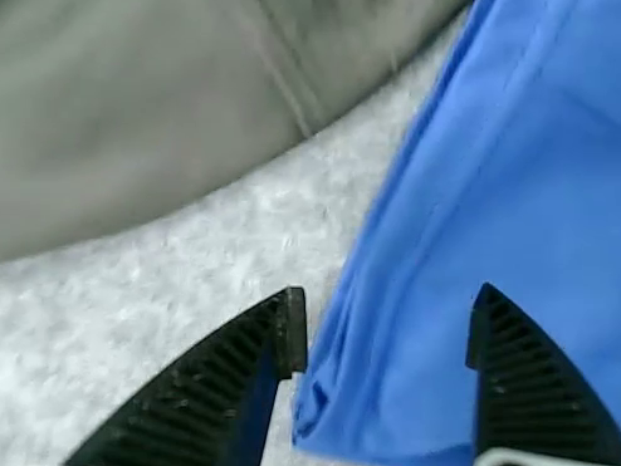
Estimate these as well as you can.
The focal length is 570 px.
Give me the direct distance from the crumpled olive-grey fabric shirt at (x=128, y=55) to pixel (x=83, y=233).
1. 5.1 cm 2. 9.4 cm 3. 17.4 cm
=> 1
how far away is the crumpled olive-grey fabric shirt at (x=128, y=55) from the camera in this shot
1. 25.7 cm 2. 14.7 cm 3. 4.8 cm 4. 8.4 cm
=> 2
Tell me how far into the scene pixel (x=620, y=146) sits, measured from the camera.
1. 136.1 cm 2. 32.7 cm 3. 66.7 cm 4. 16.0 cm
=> 4
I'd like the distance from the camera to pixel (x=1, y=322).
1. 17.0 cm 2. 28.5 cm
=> 1
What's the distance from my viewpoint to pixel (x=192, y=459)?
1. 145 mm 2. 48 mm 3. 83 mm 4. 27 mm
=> 3
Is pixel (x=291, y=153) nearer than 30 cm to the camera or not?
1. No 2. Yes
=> 2
